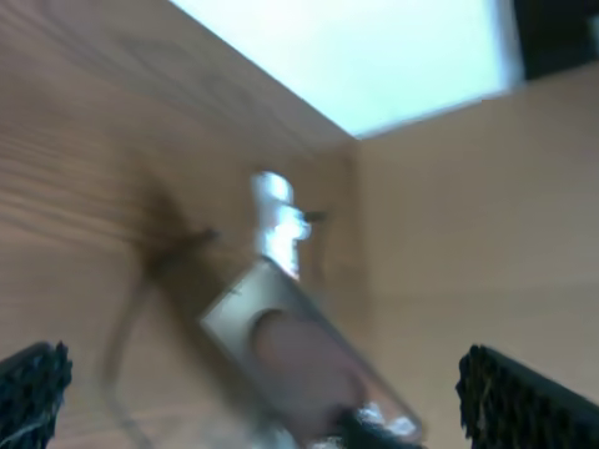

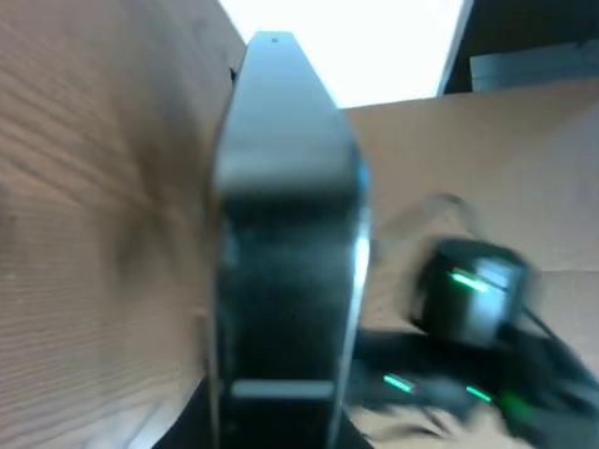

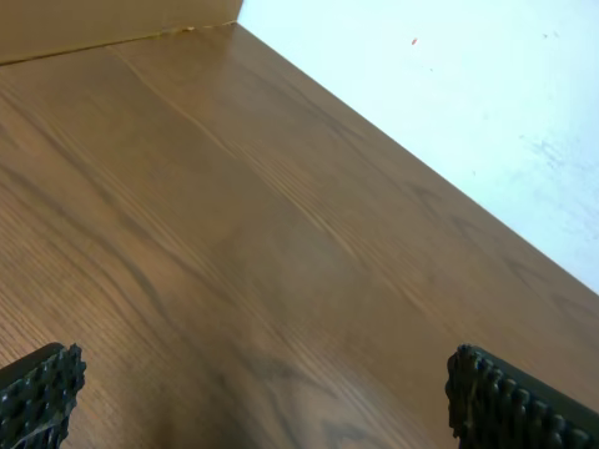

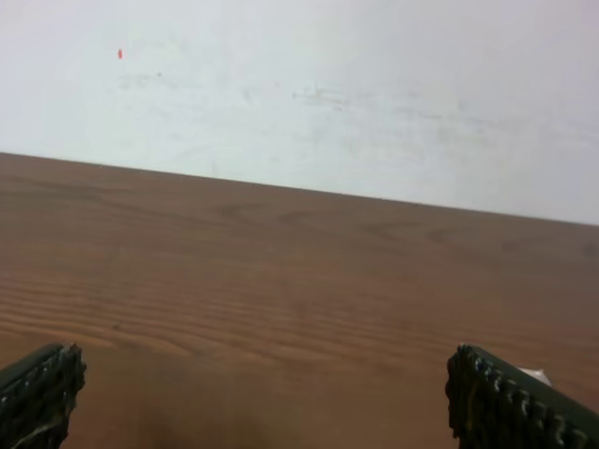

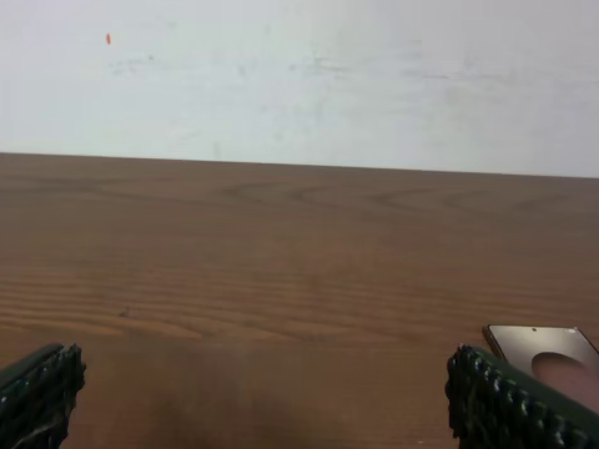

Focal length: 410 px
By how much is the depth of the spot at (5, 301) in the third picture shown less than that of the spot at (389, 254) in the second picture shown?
0.639 m
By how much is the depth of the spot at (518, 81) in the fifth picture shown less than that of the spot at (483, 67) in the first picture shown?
0.218 m
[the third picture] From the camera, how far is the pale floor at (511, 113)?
0.704 m
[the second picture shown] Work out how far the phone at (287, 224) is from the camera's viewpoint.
0.043 m
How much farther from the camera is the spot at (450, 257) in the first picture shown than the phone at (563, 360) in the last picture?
0.570 m
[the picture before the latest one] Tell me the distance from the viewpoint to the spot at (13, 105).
0.550 m
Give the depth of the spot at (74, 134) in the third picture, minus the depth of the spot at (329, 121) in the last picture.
-0.119 m
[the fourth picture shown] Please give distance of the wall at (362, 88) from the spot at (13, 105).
0.501 m
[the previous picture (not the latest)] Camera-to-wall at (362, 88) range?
0.579 m
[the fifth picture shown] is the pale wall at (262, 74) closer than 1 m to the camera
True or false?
true
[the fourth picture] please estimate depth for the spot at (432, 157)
0.642 m
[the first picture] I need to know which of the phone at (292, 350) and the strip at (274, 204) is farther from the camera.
the strip
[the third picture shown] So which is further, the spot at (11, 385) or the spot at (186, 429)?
the spot at (186, 429)
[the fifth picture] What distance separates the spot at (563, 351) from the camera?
0.341 m
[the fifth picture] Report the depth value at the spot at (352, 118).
0.597 m
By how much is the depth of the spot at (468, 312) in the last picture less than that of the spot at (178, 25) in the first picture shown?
0.177 m
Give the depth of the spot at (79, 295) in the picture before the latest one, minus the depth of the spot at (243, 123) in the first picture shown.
-0.286 m
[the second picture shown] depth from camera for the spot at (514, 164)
0.928 m
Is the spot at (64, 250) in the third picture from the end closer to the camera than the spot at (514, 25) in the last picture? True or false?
true
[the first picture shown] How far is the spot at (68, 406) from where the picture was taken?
0.339 m
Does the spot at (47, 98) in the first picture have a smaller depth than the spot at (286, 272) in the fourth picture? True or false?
true
